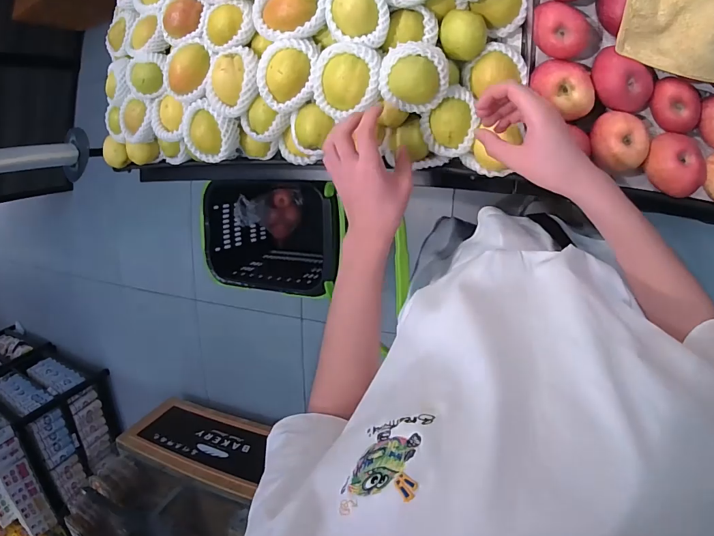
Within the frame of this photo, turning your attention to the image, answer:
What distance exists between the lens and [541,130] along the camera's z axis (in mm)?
357

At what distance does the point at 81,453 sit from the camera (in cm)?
199.6

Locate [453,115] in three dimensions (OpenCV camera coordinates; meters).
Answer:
(0.115, -0.188, 0.483)

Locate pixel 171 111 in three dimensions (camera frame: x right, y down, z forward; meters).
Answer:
(-0.294, -0.244, 0.583)

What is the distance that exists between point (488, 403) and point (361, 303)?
0.235 m

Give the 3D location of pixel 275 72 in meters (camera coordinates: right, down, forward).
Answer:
(-0.106, -0.244, 0.480)

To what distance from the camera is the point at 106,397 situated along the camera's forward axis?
7.526 ft

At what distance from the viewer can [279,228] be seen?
1639 millimetres

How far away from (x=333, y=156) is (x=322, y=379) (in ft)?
0.823

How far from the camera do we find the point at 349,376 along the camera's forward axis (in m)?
0.461

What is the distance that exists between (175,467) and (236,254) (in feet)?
2.968

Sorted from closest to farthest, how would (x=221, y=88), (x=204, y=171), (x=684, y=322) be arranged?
(x=684, y=322)
(x=221, y=88)
(x=204, y=171)

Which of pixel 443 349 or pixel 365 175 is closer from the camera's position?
pixel 443 349

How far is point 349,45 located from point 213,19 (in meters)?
0.211

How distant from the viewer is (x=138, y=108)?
1.965ft

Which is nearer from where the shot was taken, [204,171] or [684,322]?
[684,322]

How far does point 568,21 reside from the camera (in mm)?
378

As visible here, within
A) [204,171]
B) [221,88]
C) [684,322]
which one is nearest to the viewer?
[684,322]

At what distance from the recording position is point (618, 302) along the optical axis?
14.33 inches

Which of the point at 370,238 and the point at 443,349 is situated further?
the point at 370,238

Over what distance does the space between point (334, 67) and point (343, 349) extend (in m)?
0.331

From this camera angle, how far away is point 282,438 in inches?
15.79

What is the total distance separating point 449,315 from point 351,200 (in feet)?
0.580
